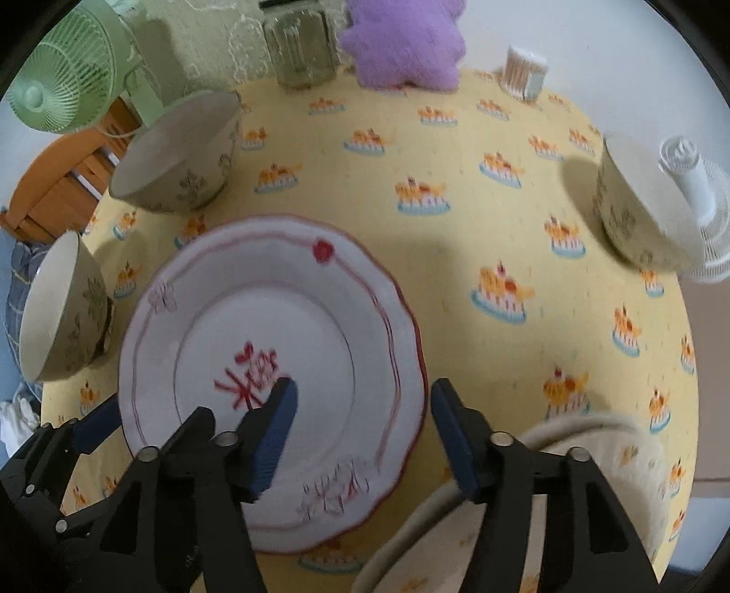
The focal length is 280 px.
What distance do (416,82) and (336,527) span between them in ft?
1.286

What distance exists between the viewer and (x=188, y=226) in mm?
197

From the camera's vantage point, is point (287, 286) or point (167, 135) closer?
point (287, 286)

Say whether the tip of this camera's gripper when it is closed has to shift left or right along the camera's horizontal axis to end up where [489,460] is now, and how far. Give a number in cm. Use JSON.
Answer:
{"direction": "right", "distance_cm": 3.5}

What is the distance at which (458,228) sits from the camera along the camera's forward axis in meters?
0.175

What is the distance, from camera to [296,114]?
24.0 cm

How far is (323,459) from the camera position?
0.122m

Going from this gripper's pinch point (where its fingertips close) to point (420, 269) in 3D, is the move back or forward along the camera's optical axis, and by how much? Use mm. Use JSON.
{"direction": "forward", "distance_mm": 38}

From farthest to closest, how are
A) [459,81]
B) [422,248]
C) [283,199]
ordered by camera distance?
[459,81] > [283,199] > [422,248]

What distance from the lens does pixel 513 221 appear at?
0.576 ft

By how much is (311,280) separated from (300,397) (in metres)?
0.062

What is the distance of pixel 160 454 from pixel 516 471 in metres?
0.104

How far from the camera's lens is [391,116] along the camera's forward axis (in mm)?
226

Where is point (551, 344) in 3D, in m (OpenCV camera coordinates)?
(0.116, 0.020, 0.144)

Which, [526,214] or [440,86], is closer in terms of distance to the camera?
[526,214]

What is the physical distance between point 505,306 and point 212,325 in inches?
7.02

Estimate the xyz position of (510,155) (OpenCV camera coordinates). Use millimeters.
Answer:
(133, -142, 200)

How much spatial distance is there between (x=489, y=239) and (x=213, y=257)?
0.579 ft

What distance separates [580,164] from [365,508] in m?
0.345

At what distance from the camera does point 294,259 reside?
14.7 cm

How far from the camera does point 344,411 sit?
13.4 cm

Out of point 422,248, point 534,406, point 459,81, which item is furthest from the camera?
point 459,81

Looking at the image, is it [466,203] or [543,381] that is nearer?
[543,381]

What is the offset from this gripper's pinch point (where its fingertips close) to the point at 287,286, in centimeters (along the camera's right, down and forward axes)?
(-4.3, -5.1, 2.3)

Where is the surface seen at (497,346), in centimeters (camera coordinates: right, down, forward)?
(7.7, 1.9, 14.7)

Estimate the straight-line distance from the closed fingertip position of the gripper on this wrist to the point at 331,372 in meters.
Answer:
0.022

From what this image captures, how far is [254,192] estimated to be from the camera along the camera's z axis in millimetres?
201
